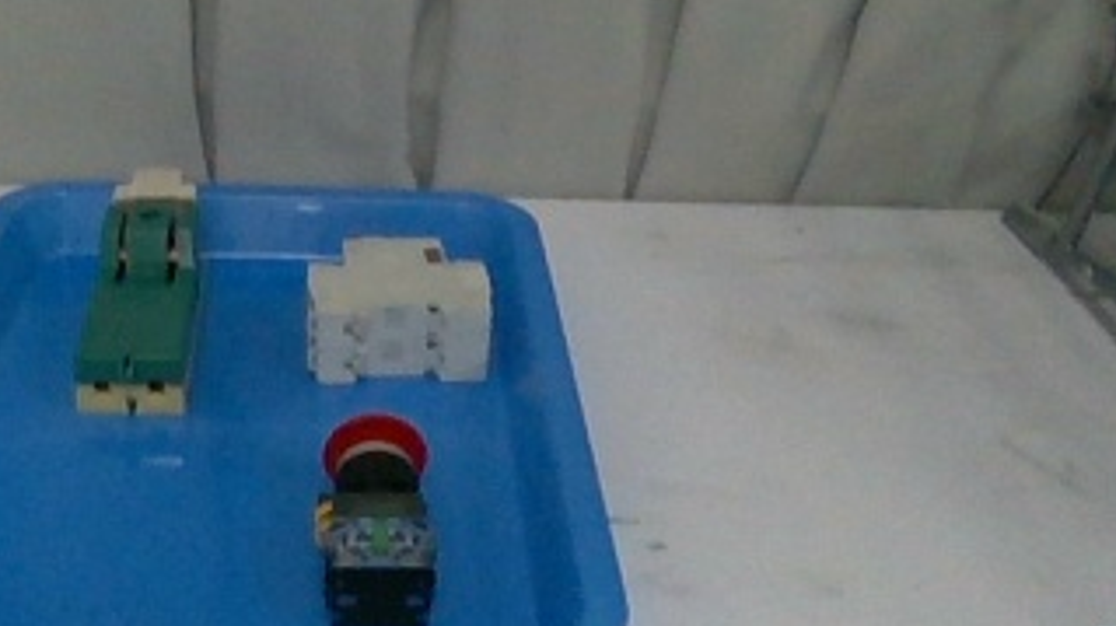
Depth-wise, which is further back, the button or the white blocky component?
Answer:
The white blocky component.
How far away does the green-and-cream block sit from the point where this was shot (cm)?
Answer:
56.5 cm.
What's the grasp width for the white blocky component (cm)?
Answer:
7.4 cm.
